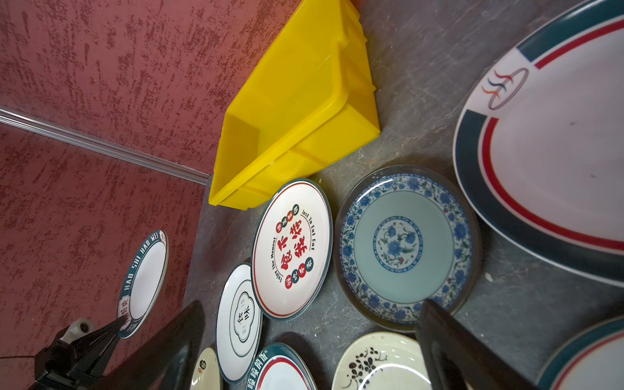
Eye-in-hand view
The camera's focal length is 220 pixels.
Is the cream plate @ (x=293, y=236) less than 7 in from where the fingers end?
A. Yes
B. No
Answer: B.
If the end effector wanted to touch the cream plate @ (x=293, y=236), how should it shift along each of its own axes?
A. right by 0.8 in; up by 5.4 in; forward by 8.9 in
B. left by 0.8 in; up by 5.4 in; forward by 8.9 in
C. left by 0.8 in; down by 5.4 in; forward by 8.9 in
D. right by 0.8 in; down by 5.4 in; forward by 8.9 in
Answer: C.
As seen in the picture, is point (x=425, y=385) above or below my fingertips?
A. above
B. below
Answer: B.
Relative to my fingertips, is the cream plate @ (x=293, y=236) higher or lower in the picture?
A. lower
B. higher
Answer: B.
